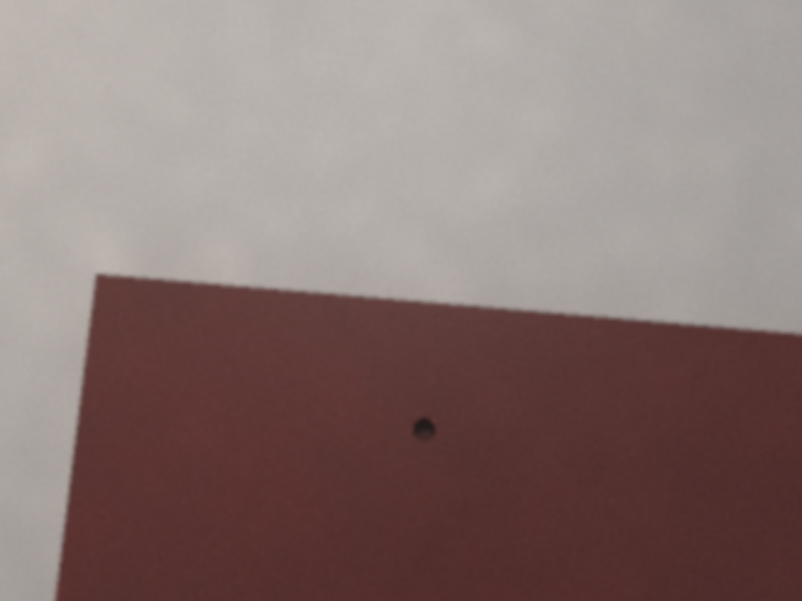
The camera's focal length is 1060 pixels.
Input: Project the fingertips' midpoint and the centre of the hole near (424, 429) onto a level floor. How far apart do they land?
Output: approximately 44 mm
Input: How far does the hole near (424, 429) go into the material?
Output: approximately 5 mm
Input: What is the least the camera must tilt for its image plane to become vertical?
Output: approximately 80 degrees
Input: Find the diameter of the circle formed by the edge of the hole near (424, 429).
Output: approximately 5 mm
